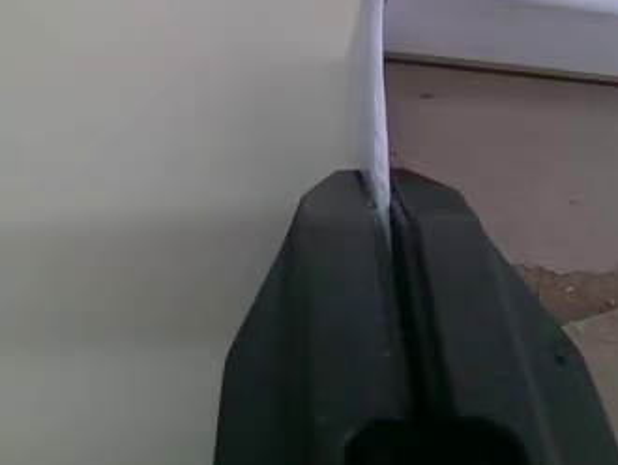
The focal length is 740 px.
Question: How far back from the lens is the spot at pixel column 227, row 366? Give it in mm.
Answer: Somewhere near 68 millimeters.

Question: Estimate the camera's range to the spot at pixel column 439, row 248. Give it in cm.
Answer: 7.1 centimeters from the camera.

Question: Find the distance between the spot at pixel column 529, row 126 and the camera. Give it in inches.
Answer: I'd say 4.4 inches.

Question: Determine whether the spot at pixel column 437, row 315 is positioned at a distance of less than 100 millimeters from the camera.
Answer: Yes

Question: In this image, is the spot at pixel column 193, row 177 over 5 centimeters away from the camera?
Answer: Yes

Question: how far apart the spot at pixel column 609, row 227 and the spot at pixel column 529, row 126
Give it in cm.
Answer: Around 1.9 centimeters.

